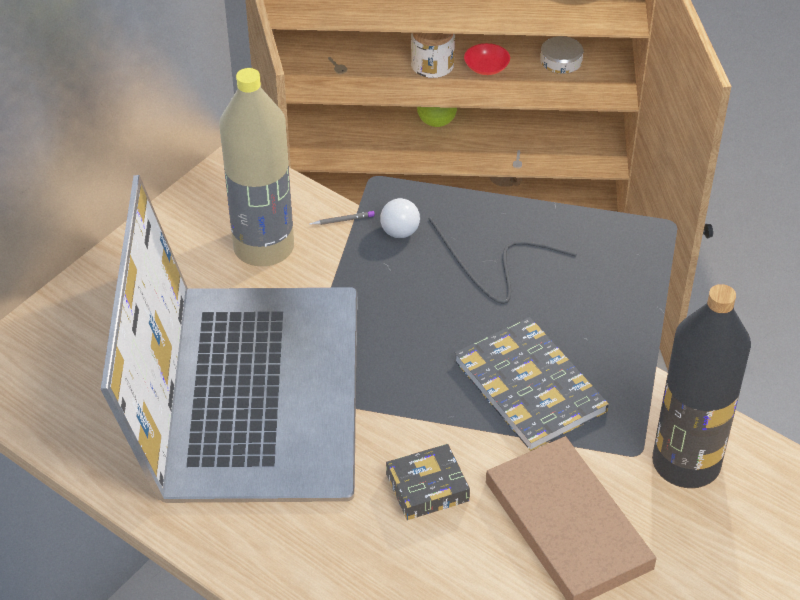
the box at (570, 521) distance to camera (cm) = 193
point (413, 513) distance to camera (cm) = 196
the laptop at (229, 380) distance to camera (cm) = 210
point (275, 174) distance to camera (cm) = 214
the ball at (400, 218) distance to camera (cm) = 225
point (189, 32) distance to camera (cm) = 224
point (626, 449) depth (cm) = 204
